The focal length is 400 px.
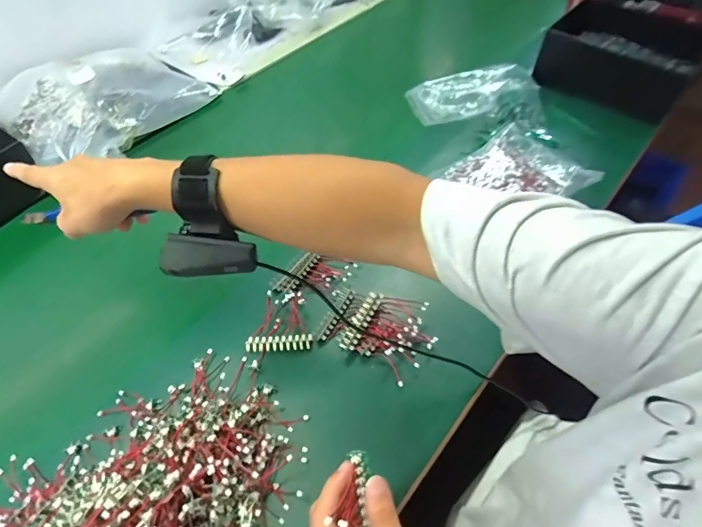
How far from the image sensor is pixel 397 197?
11.08 inches

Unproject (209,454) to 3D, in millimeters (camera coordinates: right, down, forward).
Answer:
(-127, 171, 362)

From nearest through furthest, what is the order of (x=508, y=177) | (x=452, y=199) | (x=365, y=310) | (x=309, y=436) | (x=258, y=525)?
(x=452, y=199)
(x=258, y=525)
(x=309, y=436)
(x=365, y=310)
(x=508, y=177)

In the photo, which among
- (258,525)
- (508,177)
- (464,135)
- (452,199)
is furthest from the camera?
(464,135)

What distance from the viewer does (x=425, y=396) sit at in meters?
0.428

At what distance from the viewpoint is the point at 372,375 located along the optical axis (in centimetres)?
43.5

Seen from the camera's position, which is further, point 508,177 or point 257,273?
point 257,273

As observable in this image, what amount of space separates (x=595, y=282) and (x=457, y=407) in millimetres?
248

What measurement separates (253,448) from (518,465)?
10.69 inches

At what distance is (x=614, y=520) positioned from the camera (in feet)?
0.822

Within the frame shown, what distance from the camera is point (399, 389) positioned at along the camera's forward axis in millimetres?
428

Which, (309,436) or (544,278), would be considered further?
(309,436)

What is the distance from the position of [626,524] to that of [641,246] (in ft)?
0.554

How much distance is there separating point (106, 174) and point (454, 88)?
0.630 meters

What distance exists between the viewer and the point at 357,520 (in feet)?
0.996

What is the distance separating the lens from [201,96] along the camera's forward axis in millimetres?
672

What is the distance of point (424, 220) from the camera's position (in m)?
0.275

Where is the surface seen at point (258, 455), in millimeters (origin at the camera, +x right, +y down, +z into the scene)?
(-88, 183, 386)

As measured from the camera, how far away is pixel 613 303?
8.75 inches

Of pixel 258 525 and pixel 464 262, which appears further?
pixel 258 525

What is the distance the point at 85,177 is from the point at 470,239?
30.7cm

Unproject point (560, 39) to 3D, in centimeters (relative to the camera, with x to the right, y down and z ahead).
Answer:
(38.8, -41.5, 74.8)

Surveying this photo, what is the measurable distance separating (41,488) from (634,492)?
482 millimetres
